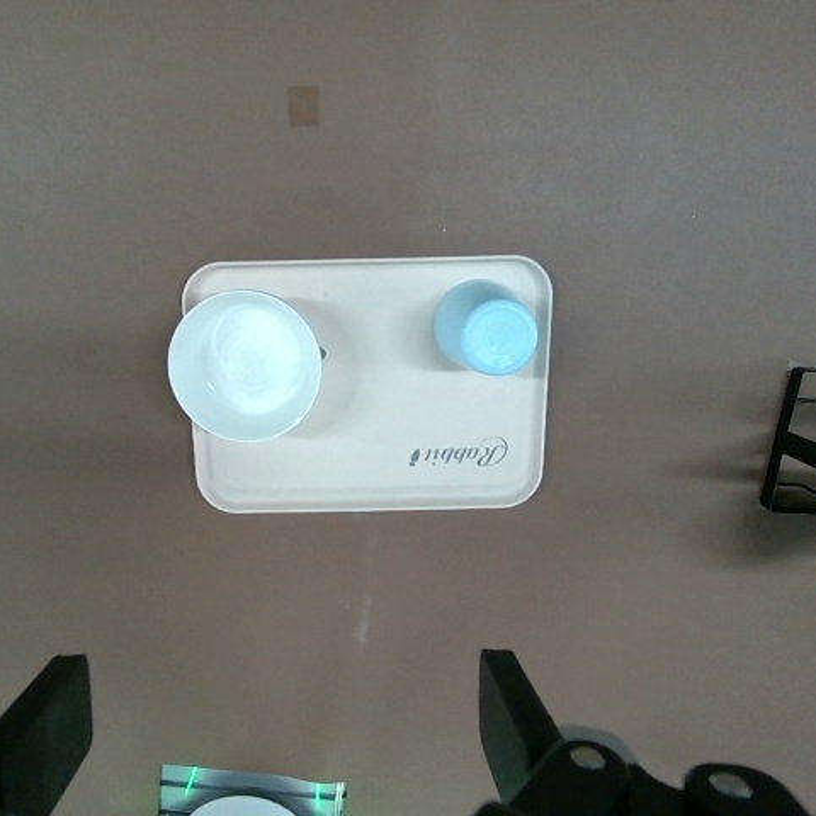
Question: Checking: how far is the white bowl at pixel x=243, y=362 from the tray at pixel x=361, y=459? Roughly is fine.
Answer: Approximately 14 cm

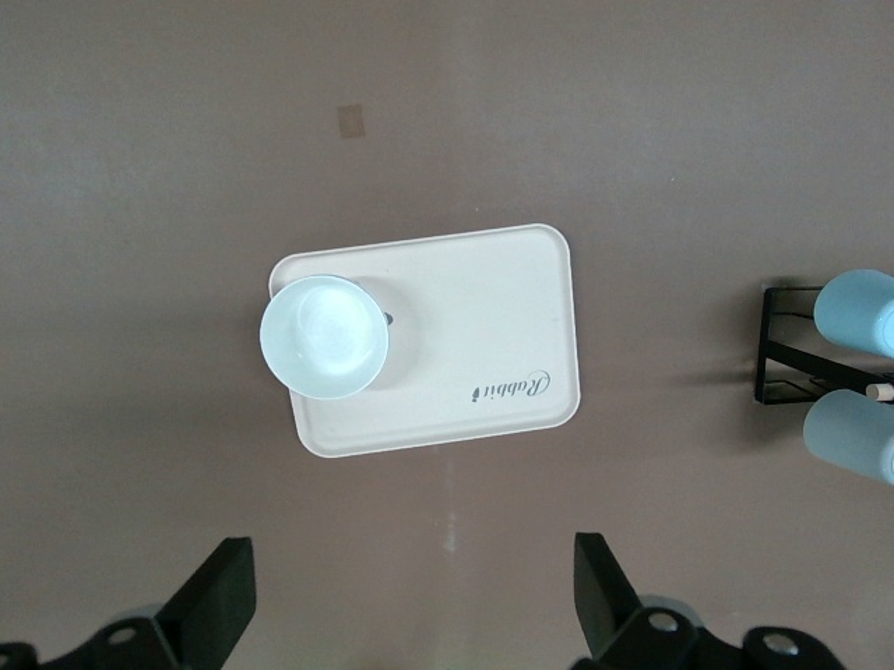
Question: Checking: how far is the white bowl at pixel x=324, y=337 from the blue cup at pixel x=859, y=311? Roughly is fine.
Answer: Approximately 49 cm

